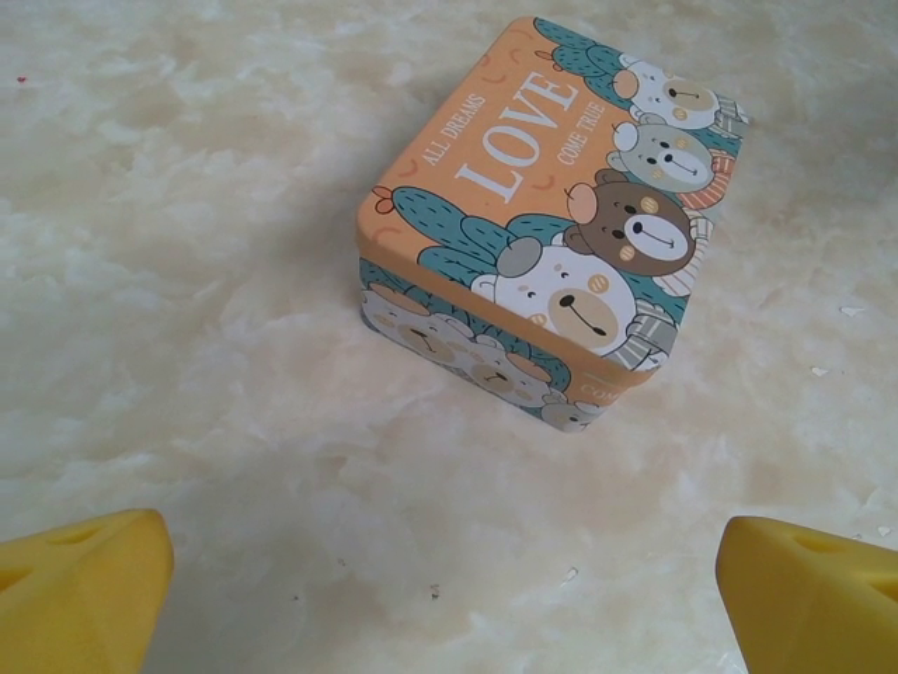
Q1. Please check if the box at (535, 235)'s width goes beyond 73 millimetres.
1) No
2) Yes
A1. 2)

Q2. Work out how far the box at (535, 235) is from the camera's viewpoint.
1) 136 millimetres
2) 216 millimetres
A2. 2)

Q3. What length does the box at (535, 235) have?
1) 85 millimetres
2) 183 millimetres
A3. 2)

